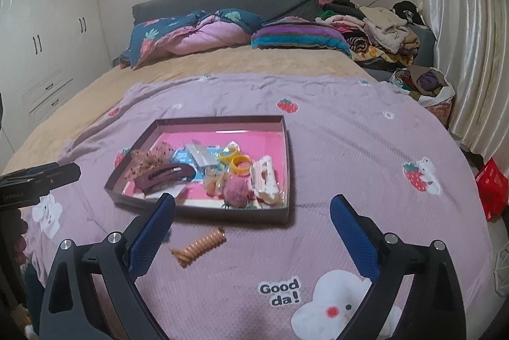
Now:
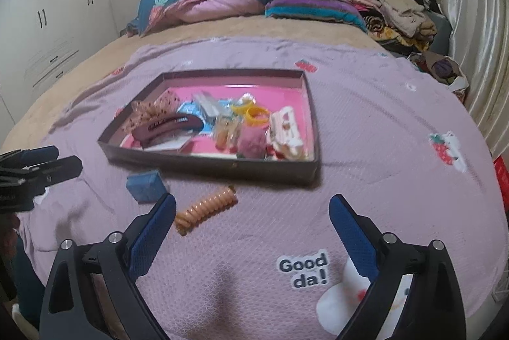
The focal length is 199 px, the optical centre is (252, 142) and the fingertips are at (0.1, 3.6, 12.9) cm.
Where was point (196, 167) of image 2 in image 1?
[191, 213]
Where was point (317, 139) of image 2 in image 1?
[292, 185]
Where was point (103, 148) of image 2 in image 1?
[109, 194]
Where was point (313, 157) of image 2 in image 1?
[286, 202]
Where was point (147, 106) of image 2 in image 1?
[145, 155]
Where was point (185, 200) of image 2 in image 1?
[184, 240]
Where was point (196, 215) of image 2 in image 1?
[193, 252]
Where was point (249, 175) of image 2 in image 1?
[234, 219]
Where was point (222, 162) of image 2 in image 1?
[212, 210]
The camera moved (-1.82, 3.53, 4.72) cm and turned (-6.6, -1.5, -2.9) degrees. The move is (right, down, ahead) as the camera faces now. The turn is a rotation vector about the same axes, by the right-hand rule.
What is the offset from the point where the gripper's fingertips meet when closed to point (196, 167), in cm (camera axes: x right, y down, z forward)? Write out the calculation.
Match in image 1: (191, 213)
Lens distortion: too large to triangulate
Depth ~ 21.7 cm
Right of the camera ~ -6.3 cm
Down from the camera ~ 2.9 cm
From the fingertips = (right, down, depth) - fingertips = (-6.3, 2.9, 21.7) - (0.1, 3.6, 12.9) = (-6.4, -0.7, 8.8) cm
Between the fingers? no
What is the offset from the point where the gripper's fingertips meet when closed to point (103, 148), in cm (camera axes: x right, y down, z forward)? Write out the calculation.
Match in image 1: (109, 194)
Lens distortion: too large to triangulate
Depth ~ 23.1 cm
Right of the camera ~ -21.9 cm
Down from the camera ~ 0.8 cm
From the fingertips = (right, down, depth) - fingertips = (-21.9, 0.8, 23.1) - (0.1, 3.6, 12.9) = (-22.0, -2.8, 10.2) cm
Between the fingers? no
